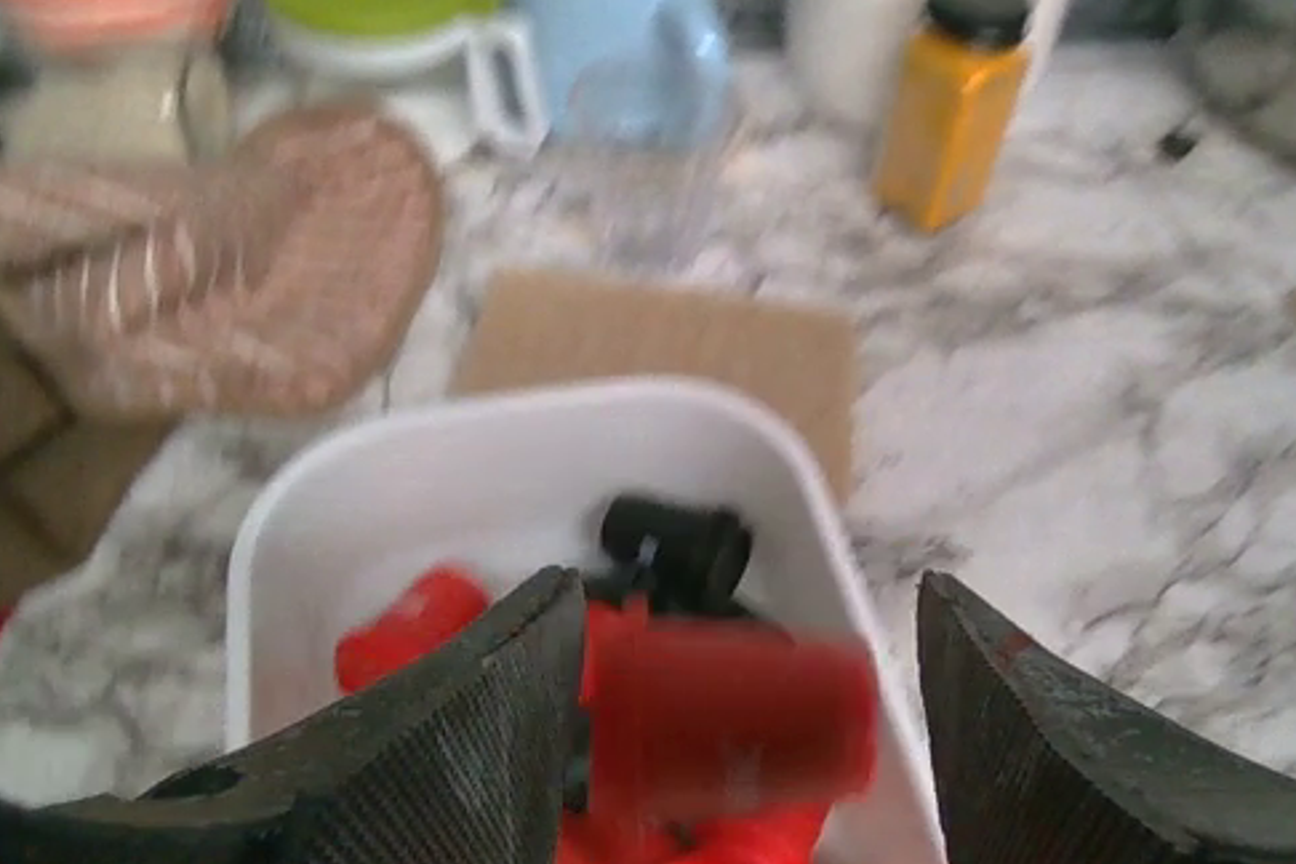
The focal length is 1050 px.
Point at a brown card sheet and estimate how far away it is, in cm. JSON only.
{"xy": [556, 326], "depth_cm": 40.8}
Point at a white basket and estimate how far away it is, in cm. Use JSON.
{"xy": [497, 486], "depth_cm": 33.3}
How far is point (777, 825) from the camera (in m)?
0.274
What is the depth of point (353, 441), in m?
0.299
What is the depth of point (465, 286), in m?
0.430
